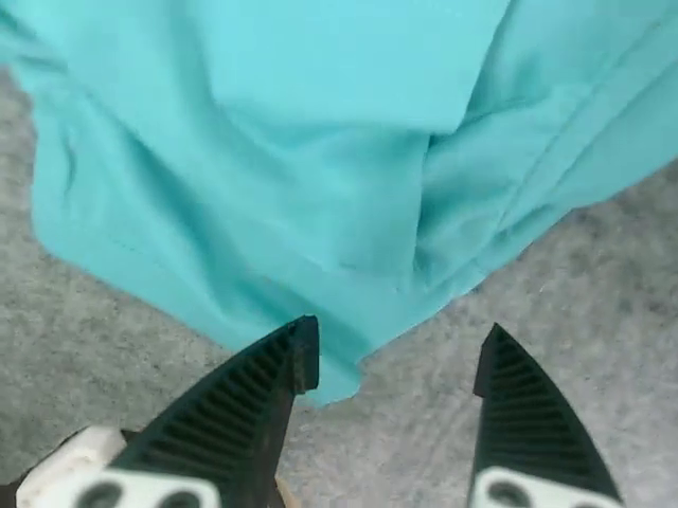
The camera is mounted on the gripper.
**Question:** Say the depth of the spot at <246, 216>. Answer in cm. Just the number.
**Answer:** 14.4

**Question:** Say the depth of the spot at <255, 109>. Answer in cm. Just the number.
**Answer:** 12.9

**Question:** Say the depth of the spot at <323, 274>. Answer in cm. Just the number.
**Answer:** 15.5

